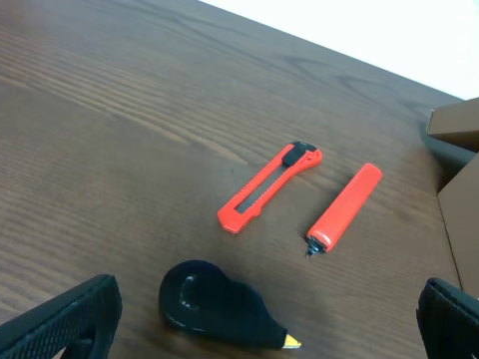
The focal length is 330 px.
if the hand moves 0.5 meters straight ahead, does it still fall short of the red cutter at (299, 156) No
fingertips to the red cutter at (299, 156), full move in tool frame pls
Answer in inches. It's 1.3 inches right, 1.9 inches down and 9.2 inches forward in the gripper's frame.
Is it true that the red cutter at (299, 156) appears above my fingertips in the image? Yes.
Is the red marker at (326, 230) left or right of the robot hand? The answer is right.
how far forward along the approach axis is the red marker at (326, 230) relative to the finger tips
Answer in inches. 5.5 inches or so.
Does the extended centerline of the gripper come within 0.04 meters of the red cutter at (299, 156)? No
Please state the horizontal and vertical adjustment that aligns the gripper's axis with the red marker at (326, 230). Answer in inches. Move 1.8 inches right and 3.0 inches down.
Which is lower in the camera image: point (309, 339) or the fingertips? In the camera image, point (309, 339) appears lower than the fingertips.
